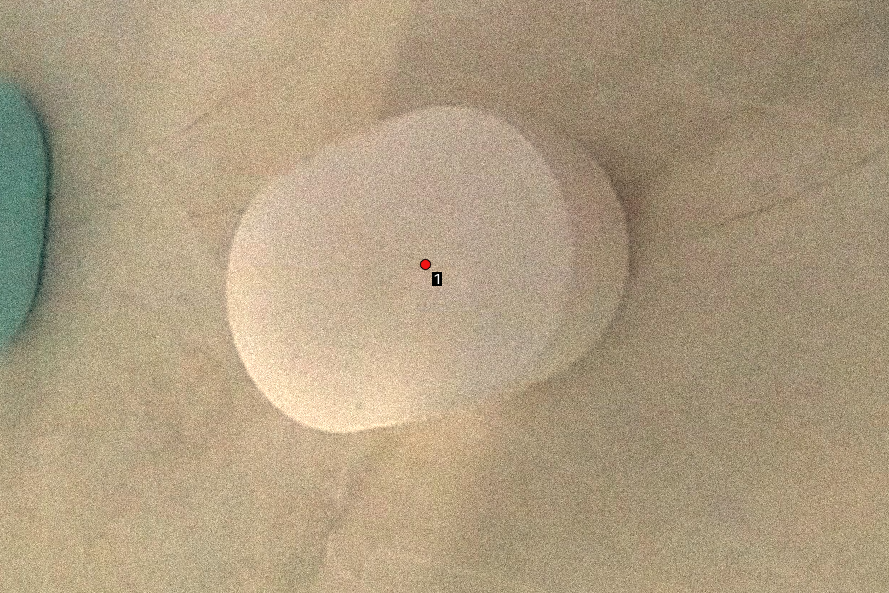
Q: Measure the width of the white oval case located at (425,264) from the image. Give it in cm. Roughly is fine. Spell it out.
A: four centimetres
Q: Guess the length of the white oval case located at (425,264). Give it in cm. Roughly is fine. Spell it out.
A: six centimetres
